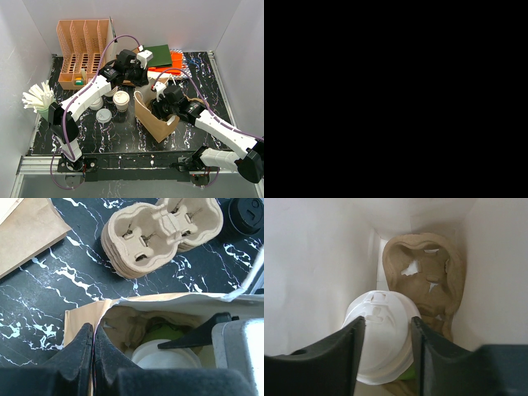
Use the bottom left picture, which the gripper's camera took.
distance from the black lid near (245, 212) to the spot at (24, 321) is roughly 460 mm
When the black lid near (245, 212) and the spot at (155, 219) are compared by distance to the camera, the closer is the spot at (155, 219).
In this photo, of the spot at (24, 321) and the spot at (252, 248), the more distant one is the spot at (252, 248).
